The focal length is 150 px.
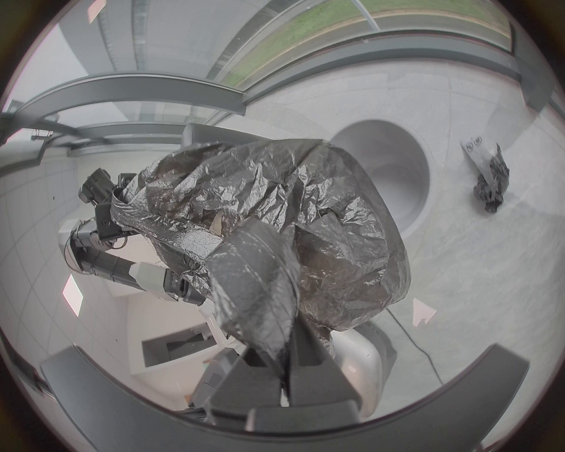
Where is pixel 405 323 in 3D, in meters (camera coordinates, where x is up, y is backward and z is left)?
(-0.318, -0.366, -0.403)

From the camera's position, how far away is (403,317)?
1.227 ft

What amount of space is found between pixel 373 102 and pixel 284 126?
43.8 cm

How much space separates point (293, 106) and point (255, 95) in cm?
37.7

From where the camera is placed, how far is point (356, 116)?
16.28 inches

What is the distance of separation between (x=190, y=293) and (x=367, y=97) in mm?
838

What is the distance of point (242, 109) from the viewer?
3.034ft

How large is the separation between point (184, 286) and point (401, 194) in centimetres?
69.0

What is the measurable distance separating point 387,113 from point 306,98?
36.8 centimetres

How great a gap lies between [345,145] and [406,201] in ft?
0.79

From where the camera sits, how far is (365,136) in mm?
253

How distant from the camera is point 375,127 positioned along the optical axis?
215mm

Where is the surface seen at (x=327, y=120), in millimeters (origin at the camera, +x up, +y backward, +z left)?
(410, -500, -169)

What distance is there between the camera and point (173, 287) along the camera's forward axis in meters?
0.38

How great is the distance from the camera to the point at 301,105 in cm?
57.5

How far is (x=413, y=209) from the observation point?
0.34m

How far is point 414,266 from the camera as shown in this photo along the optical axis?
0.35 metres

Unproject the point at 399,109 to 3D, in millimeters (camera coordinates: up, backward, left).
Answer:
(349, -310, -344)
